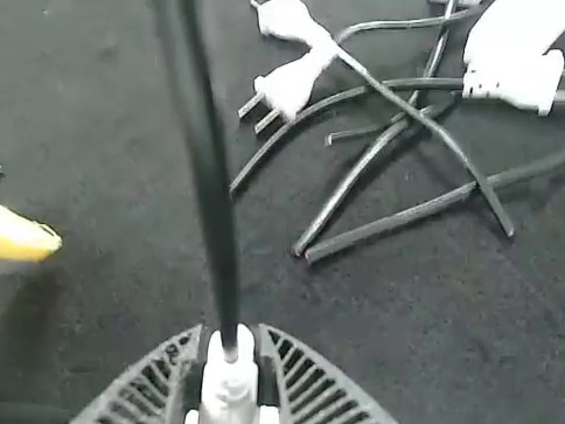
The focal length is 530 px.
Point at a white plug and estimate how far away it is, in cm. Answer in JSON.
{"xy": [515, 28], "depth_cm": 24.0}
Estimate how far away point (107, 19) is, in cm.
29.1
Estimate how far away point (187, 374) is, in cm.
11.2
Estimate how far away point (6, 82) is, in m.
0.27
